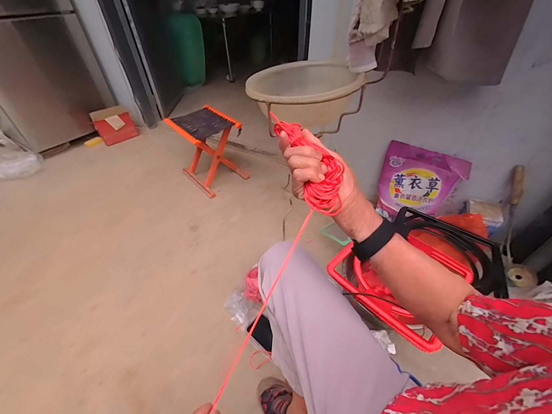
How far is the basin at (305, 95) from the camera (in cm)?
75.9
